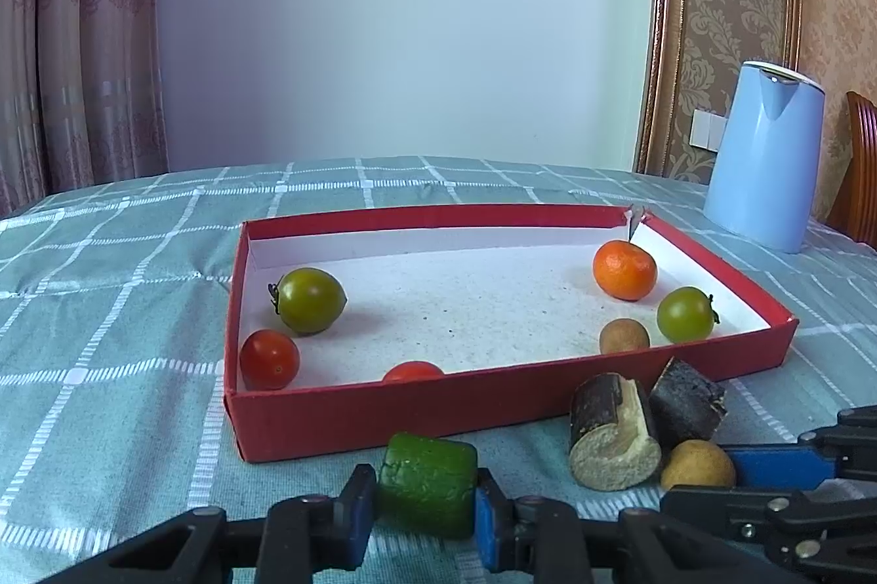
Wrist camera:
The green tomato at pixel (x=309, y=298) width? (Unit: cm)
3.4 cm
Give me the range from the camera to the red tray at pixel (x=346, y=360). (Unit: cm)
23.1 cm
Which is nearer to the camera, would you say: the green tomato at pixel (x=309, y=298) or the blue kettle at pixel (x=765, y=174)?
the green tomato
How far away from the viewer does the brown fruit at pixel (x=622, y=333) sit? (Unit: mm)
229 mm
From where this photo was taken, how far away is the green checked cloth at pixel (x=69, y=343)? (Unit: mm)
229 mm
